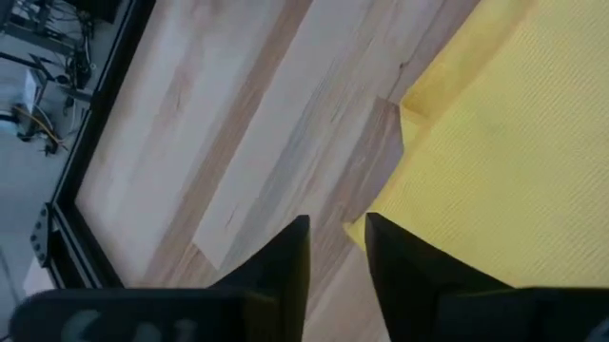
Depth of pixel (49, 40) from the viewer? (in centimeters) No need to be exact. 232 centimeters.
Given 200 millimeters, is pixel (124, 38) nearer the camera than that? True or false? False.
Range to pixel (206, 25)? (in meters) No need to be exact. 0.31 meters.
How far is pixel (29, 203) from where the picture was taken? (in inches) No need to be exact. 100 inches.
